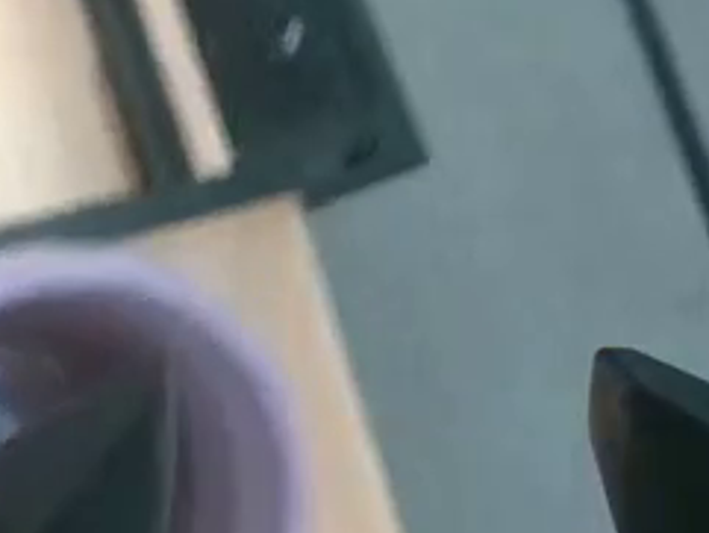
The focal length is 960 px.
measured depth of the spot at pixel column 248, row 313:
28.7 cm
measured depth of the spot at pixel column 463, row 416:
153.8 cm
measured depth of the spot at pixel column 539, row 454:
160.0 cm
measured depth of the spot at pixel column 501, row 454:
156.2 cm
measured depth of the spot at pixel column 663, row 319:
178.9 cm
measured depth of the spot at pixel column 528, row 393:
160.9 cm
